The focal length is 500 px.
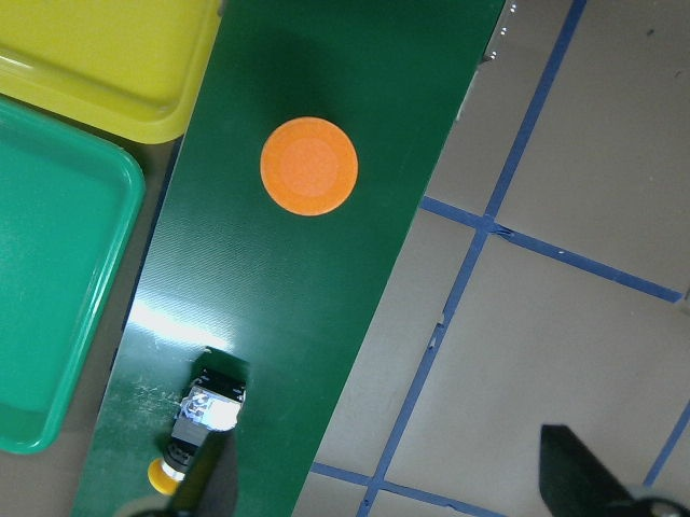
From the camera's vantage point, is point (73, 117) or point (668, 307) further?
point (668, 307)

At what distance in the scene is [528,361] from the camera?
0.428 m

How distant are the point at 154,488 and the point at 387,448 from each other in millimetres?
191

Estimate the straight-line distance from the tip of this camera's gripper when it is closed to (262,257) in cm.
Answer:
17.8

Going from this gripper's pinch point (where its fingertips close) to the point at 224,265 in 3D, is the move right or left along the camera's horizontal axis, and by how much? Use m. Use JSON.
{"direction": "left", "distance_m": 0.089}

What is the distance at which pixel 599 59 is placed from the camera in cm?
37.3

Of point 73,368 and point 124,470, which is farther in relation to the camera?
point 73,368

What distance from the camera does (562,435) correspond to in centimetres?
13.5

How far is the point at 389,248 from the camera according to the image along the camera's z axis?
31.8 centimetres

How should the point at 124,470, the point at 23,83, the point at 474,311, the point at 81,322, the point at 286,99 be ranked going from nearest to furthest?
the point at 286,99
the point at 23,83
the point at 124,470
the point at 81,322
the point at 474,311

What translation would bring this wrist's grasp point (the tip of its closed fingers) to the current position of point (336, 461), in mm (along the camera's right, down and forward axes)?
(-20, 117, 274)

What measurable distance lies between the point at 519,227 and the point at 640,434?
235mm

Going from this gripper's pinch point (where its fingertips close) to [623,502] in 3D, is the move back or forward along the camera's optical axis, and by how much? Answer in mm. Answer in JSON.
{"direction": "back", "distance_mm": 52}

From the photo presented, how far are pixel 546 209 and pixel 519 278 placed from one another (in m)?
0.059

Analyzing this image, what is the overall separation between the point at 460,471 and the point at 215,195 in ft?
1.069

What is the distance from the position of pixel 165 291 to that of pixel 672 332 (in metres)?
0.417

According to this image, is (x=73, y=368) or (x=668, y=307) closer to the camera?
(x=73, y=368)

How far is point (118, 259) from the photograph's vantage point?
35.5 cm

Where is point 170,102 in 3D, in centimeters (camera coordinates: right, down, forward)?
(-12.2, -11.0, 34.9)

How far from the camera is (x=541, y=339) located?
424 millimetres

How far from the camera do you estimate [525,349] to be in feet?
1.394

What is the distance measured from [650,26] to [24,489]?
0.620 metres

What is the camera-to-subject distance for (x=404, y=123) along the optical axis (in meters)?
0.301

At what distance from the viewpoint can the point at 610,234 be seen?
407mm

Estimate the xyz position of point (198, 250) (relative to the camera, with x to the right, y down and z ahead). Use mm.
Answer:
(-92, -6, 312)

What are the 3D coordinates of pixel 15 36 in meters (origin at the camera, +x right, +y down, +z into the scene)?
(-0.223, -0.152, 0.335)

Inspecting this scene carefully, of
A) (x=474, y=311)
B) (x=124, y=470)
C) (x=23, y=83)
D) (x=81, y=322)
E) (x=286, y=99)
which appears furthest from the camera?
(x=474, y=311)
